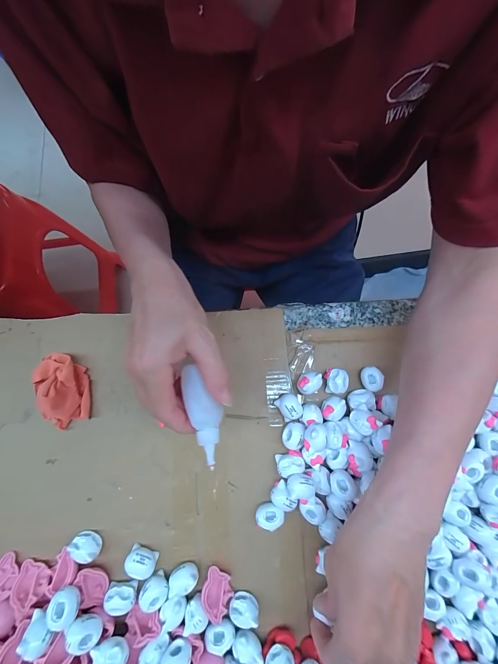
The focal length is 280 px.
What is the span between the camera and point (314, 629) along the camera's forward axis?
0.23 metres

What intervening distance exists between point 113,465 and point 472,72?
405 millimetres

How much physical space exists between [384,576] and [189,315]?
220mm

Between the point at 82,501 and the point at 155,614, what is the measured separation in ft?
0.38

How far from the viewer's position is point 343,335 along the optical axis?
0.31 m

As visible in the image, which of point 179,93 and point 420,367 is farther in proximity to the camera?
point 420,367

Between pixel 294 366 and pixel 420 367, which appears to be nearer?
pixel 420 367

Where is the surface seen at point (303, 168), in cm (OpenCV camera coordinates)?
(4.6, -14.1, 24.1)

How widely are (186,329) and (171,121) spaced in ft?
0.52

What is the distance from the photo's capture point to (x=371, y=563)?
0.607 feet

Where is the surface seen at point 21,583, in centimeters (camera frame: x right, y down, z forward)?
(-19.8, 21.9, 24.4)

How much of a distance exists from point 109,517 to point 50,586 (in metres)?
0.06

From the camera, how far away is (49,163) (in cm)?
111.5

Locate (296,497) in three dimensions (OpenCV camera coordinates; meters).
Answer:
(0.041, 0.144, 0.245)

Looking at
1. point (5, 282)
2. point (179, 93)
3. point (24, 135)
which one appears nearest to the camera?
point (179, 93)

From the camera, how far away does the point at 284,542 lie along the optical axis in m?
0.27

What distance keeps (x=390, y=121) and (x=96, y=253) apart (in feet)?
2.97

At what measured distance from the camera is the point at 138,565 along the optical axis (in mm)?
246

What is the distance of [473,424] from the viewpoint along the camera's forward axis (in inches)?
8.14

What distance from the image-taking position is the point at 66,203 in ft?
3.75

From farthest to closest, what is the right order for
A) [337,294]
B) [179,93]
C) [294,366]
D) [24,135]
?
[24,135], [337,294], [294,366], [179,93]

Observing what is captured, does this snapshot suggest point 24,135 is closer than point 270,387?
No

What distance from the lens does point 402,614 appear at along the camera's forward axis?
180 millimetres
